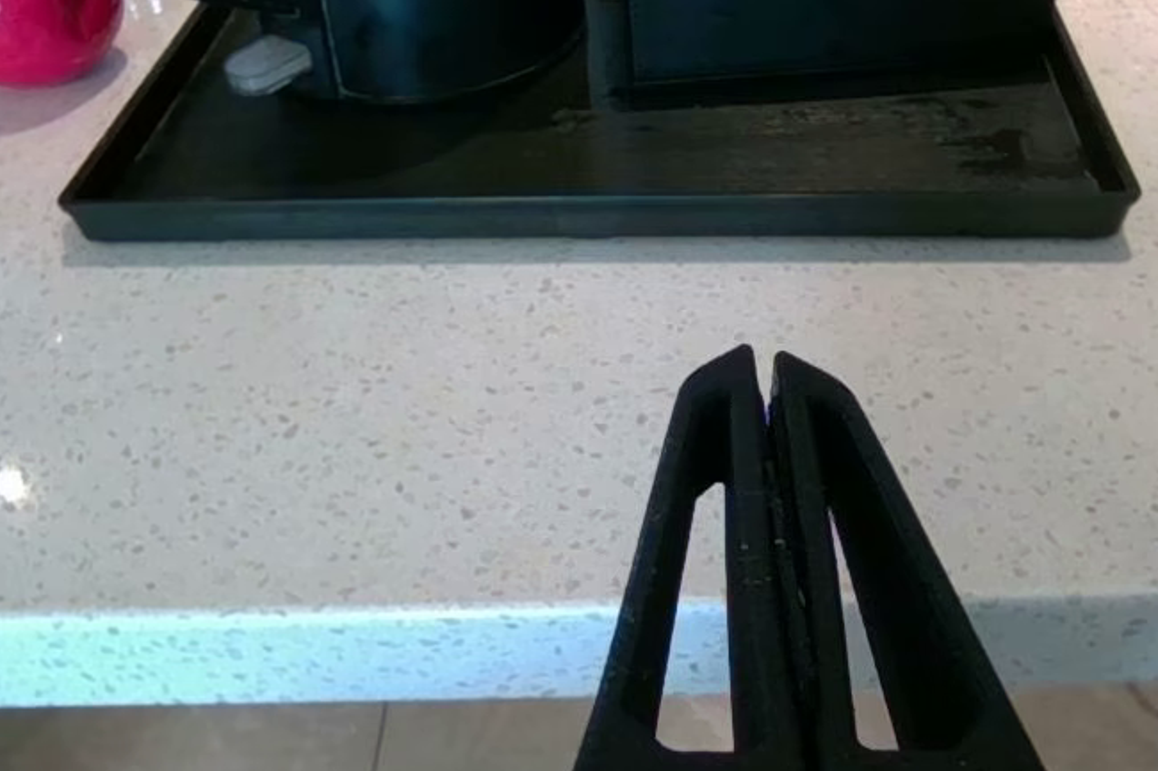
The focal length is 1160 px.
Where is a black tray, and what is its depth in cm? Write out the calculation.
Location: (936, 155)
Edge pixels: (121, 114), (1101, 110)
Size in the image = √((1101 - 121)² + (114 - 110)²) = 980 px
Physical size ≈ 35.6 cm
Distance = focal length × physical size / size in the image = 1160 × 35.6 / 980 = 42.1 cm
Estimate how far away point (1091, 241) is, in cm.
37.7
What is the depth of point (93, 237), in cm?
38.9
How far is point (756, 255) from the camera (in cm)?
37.7
